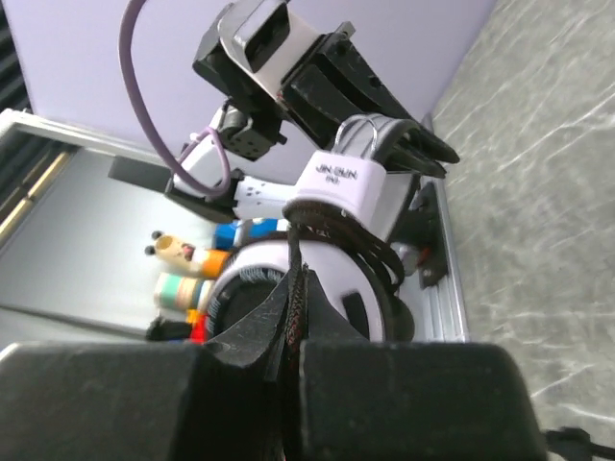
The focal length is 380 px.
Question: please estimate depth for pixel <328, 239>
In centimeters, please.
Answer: 19.4 centimeters, roughly.

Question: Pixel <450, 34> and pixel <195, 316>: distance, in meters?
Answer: 2.381 meters

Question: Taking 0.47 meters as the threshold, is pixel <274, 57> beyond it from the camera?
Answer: no

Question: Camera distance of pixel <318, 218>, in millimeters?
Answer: It's about 196 millimeters away.

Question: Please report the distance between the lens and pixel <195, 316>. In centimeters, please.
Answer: Close to 258.4 centimeters.

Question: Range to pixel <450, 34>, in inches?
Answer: Looks like 26.8 inches.

